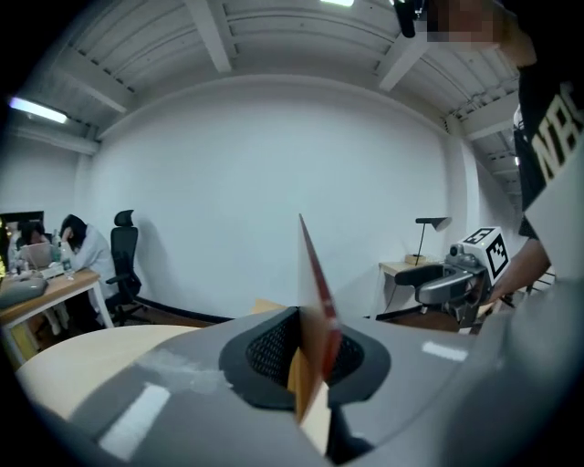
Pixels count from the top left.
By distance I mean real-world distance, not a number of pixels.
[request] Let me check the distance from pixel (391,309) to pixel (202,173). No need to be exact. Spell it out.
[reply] Two thousand four hundred forty-two millimetres
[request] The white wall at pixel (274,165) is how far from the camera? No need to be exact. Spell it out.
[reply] One thousand seventy millimetres
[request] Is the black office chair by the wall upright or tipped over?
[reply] The black office chair is standing upright.
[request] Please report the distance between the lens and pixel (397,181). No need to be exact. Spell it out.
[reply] One thousand one hundred forty-six millimetres
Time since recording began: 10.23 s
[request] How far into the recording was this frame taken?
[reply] 10.23 s
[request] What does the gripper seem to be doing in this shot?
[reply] Holding a thin, flat object
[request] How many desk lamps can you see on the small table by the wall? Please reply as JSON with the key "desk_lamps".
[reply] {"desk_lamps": 1}
